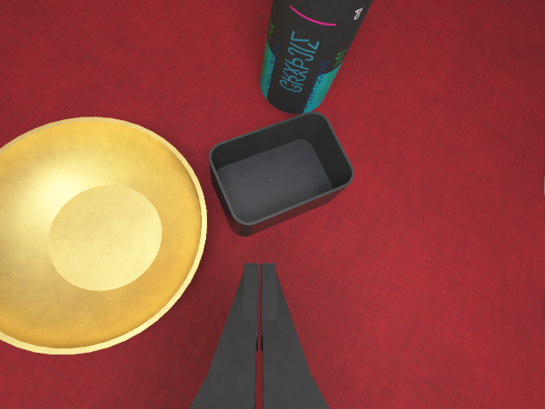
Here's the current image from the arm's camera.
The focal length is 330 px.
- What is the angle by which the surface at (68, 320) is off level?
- Around 43°.
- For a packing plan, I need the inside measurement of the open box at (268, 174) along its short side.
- Around 5.2 cm.
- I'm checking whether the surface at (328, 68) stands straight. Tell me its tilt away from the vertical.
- Around 1°.
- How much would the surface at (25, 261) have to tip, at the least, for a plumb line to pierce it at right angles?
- Around 37°.
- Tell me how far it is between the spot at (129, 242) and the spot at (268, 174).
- Around 10.4 cm.
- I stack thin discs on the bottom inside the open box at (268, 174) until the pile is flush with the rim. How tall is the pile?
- Around 3.7 cm.
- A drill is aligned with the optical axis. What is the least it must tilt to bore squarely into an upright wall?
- Around 73°.
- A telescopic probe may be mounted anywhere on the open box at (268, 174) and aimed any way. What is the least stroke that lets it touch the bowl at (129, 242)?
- Around 1.0 cm.
